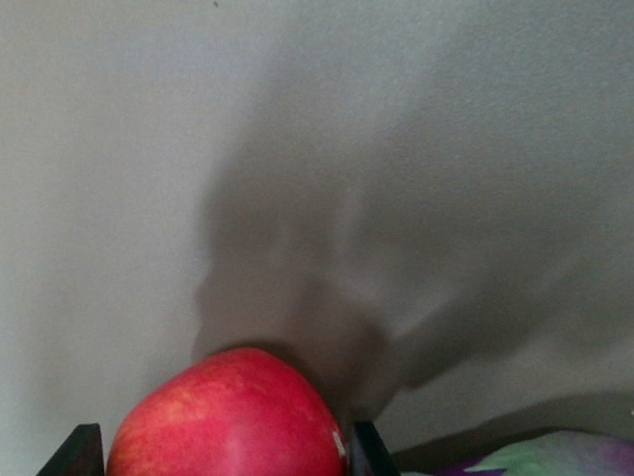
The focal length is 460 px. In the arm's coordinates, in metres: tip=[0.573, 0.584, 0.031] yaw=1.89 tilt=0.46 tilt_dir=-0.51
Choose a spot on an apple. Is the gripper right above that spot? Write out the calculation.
Apple: pixel (227, 456)
Spot straight below the gripper: (250, 393)
Offset right in the image: about 0.014 m (measured parallel to the ground, though from here the point appears left of the landing spot)
Offset up in the image: about 0.025 m (measured parallel to the ground, though from here the point appears below the landing spot)
Image right, in the arm's axes = (cos(yaw), sin(yaw)) = (cos(1.89), sin(1.89)) = (-0.314, 0.949)
Image up, in the arm's axes = (-sin(yaw), cos(yaw)) = (-0.949, -0.314)
Move = offset right * image right + offset up * image up = 0.014 * (-0.314, 0.949) + 0.025 * (-0.949, -0.314) = (-0.028, 0.005) m
Goal = tip + move = (0.573, 0.584) + (-0.028, 0.005) = (0.545, 0.589) m
Distance to move = sqrt((-0.028)^2 + 0.005^2) = 0.028 m
Lined up (within 0.02 m)? 0.028 >= 0.02, so no
